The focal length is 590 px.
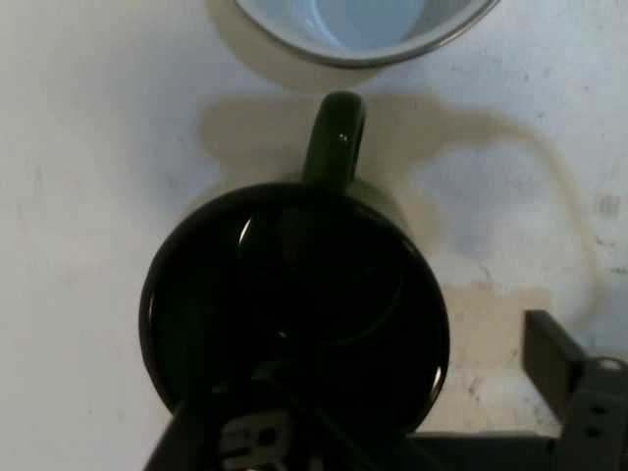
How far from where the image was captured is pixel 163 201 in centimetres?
25.6

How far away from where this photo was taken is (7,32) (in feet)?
0.805

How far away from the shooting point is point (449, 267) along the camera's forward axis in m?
0.246

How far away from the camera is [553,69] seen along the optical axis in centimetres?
22.0

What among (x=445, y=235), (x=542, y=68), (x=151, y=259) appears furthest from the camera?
(x=151, y=259)

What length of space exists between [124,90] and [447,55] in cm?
13.0

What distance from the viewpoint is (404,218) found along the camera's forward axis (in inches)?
9.55

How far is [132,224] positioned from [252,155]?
0.063 meters

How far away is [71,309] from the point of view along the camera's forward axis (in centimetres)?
27.6

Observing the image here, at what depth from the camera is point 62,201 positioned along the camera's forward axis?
0.262m

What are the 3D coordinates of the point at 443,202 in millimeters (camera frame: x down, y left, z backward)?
(-13, -52, -239)

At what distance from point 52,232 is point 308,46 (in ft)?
0.526

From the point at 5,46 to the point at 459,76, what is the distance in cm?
18.4

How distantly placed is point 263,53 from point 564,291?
0.504 feet

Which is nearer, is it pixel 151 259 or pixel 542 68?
pixel 542 68

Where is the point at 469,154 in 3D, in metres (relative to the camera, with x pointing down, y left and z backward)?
(-0.031, -0.060, -0.233)

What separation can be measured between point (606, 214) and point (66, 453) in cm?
27.2

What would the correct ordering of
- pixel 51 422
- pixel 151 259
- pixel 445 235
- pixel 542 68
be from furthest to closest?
1. pixel 51 422
2. pixel 151 259
3. pixel 445 235
4. pixel 542 68

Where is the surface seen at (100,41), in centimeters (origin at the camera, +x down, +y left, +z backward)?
(-7.8, 8.6, -24.2)

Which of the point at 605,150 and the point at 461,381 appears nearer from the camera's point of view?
the point at 605,150

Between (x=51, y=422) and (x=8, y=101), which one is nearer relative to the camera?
(x=8, y=101)

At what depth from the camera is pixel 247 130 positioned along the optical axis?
0.243 metres

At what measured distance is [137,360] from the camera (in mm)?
279
